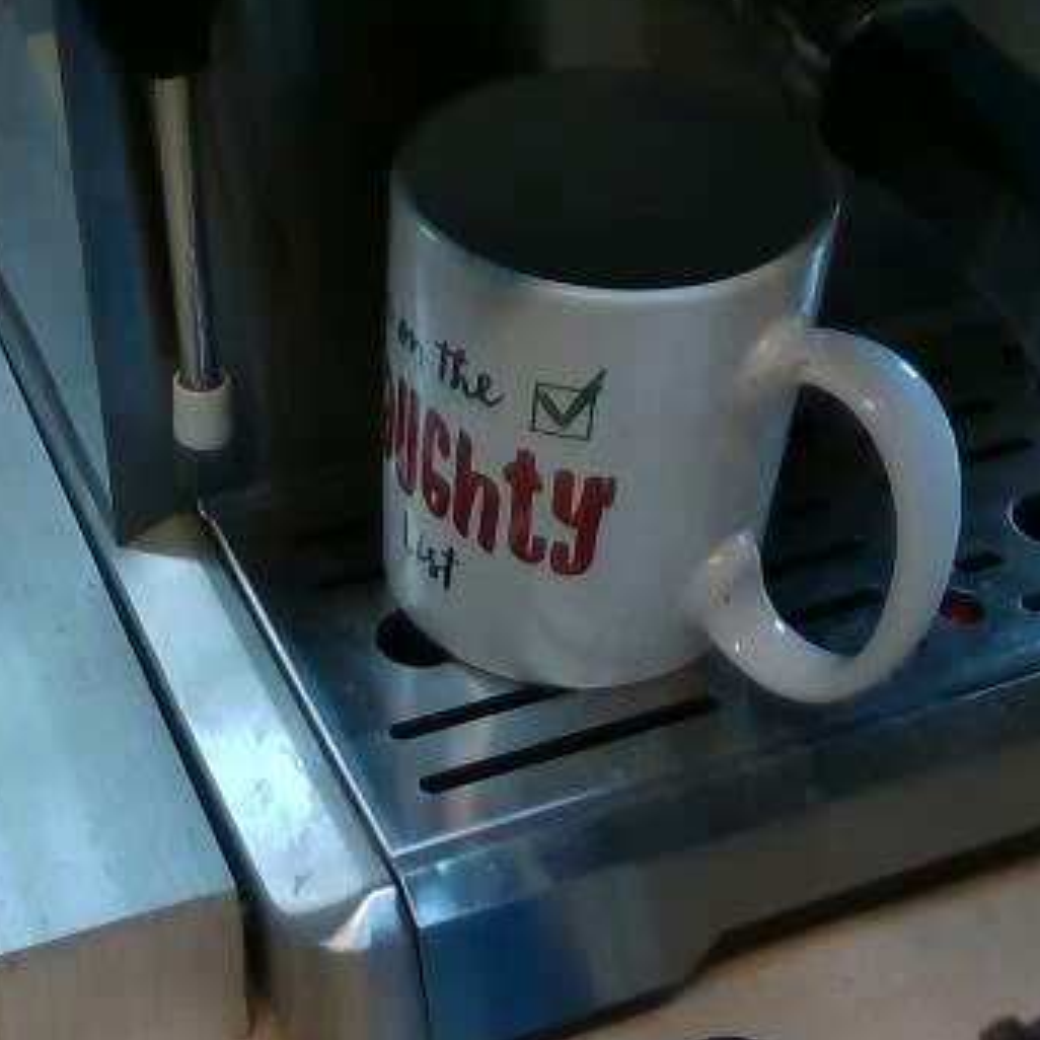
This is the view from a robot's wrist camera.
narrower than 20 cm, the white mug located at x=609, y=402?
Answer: Yes
